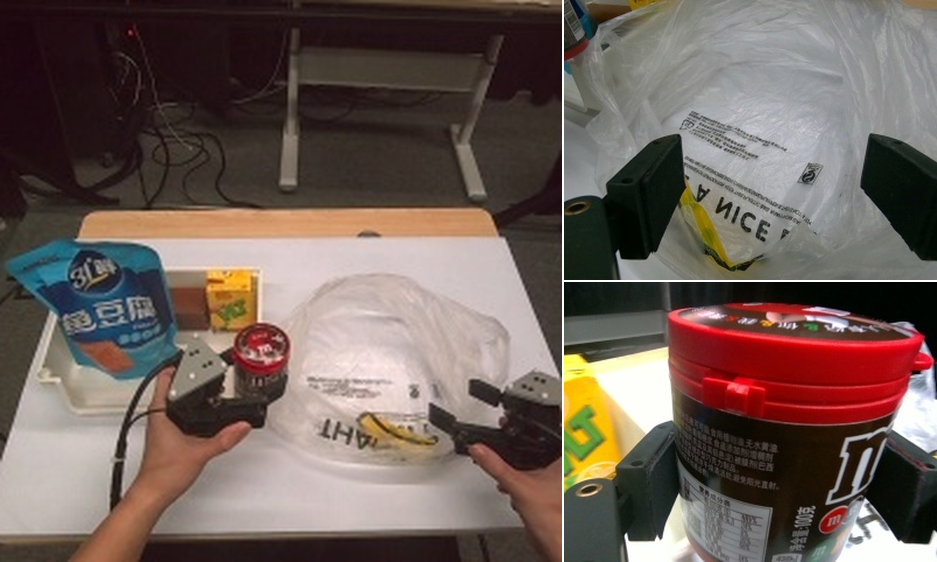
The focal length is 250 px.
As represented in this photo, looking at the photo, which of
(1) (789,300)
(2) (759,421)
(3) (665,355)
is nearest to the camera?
(2) (759,421)

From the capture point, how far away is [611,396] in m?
0.199

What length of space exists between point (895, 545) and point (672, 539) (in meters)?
0.175

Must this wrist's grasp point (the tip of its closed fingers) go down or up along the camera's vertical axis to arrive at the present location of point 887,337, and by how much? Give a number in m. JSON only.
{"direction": "up", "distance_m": 0.025}

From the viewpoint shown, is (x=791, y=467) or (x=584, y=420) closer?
(x=791, y=467)

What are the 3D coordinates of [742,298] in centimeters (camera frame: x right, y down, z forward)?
(-4.8, -67.2, 136.5)

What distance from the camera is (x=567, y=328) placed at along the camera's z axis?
1338 mm

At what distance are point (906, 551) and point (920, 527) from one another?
0.553ft

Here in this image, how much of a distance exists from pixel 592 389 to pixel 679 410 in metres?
0.142

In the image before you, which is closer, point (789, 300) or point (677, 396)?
point (677, 396)

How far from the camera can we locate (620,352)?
1.858 metres

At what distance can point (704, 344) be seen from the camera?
4.9 centimetres

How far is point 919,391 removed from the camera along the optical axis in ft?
1.034

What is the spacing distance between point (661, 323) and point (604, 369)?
142.4 centimetres

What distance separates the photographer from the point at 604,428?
0.189 meters

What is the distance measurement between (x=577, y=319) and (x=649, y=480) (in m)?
1.681

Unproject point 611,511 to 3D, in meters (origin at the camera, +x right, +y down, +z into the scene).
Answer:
(-0.030, 0.019, 0.054)

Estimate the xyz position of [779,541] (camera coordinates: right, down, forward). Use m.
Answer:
(0.007, 0.031, 0.066)

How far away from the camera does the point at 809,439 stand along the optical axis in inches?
2.05

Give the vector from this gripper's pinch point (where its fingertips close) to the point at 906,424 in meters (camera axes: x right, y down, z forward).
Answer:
(0.186, -0.005, 0.203)

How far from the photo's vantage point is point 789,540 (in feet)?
0.216

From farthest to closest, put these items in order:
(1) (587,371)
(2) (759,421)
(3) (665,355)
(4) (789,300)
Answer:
(4) (789,300) > (3) (665,355) > (1) (587,371) > (2) (759,421)

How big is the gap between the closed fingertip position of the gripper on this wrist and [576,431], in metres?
0.144

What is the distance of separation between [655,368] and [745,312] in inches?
15.08

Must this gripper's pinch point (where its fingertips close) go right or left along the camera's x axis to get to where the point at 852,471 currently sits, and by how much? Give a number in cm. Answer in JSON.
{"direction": "right", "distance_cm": 1.7}

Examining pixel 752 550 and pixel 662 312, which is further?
pixel 662 312

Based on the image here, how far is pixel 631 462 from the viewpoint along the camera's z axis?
0.066m
